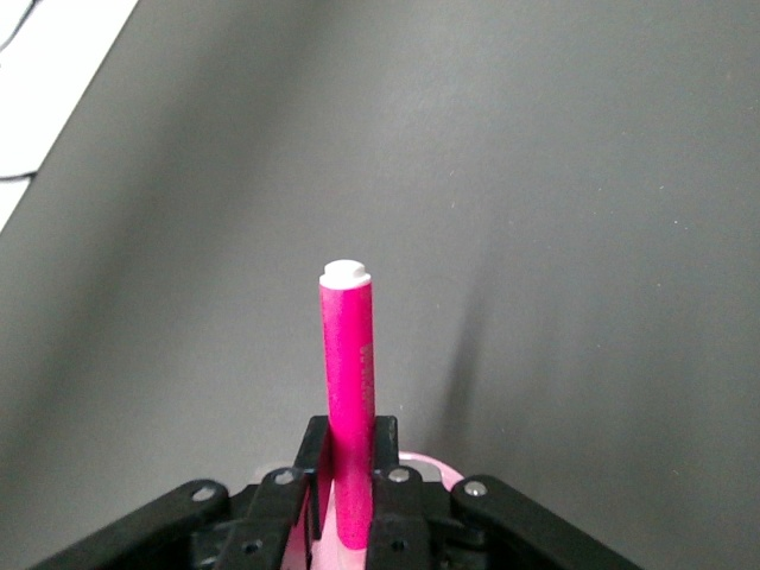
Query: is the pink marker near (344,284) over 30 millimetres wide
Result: No.
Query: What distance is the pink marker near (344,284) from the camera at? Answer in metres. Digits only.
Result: 0.130
